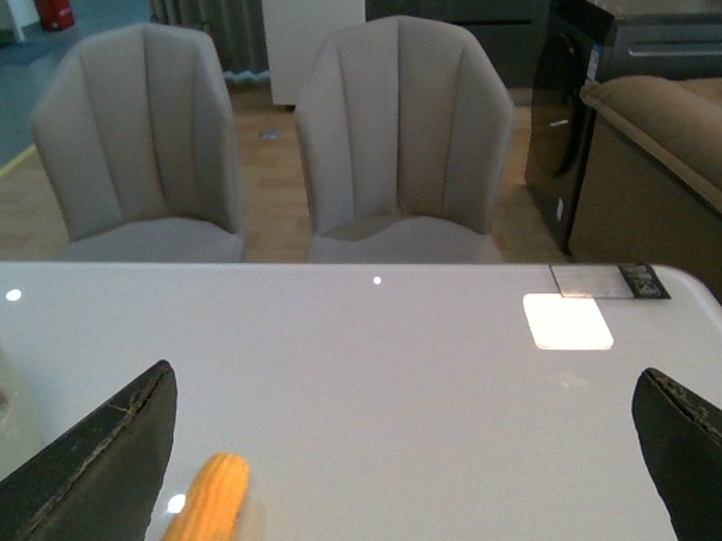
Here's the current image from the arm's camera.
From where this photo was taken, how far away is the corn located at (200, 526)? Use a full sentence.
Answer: The camera sees the corn located at (200, 526) at a depth of 39.6 cm.
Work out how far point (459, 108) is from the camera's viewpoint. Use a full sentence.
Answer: As far as I can tell, point (459, 108) is 116.3 cm from the camera.
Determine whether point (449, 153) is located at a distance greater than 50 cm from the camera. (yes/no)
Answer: yes
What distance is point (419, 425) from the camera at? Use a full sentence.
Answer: From where the picture was taken, point (419, 425) is about 54.5 cm away.
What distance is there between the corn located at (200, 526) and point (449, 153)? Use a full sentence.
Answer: The real-world distance between the corn located at (200, 526) and point (449, 153) is approximately 99.3 cm.
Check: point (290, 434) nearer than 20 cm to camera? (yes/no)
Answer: no
